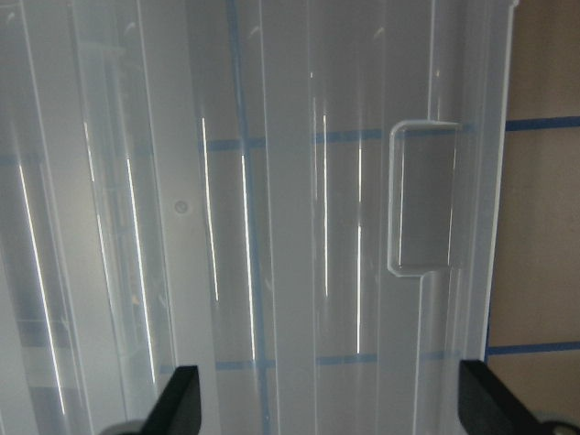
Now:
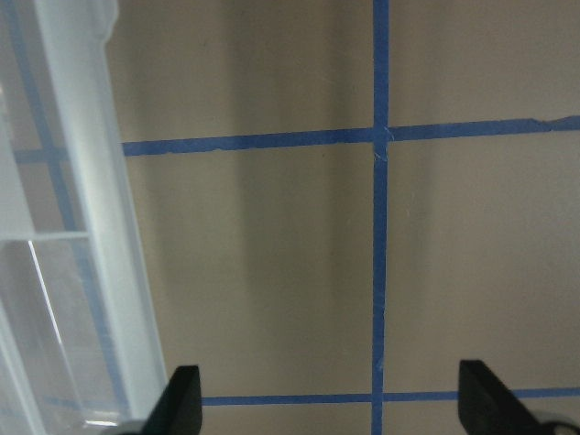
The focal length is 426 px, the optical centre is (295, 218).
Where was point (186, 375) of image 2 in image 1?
on the gripper
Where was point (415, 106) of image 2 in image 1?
[520, 105]
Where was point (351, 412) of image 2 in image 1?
hidden
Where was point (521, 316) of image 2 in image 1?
out of view
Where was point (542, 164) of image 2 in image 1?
out of view
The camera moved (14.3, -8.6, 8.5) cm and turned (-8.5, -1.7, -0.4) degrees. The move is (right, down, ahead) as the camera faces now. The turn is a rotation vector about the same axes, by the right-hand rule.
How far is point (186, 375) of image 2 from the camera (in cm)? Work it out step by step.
In image 1: it moves with the camera, so can't triangulate
Depth by eye ≈ 13.5 cm
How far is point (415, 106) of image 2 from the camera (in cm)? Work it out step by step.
In image 1: (520, 105)
Lens distortion: small
With the camera's turn undone = (520, 105) rotated by (8.5, 1.7, 0.4) degrees = (550, 33)
Shift in x = 550 − 415 = 135 px
Pixels from centre = 550 − 295 = 255 px
Depth = (focal length × move right − pixels from centre × move ahead) / shift = (426 × 14.3 − 255 × 8.5) / 135 = (6091.8 − 2167.5) / 135 = 3924.3 / 135 = 29.1 cm
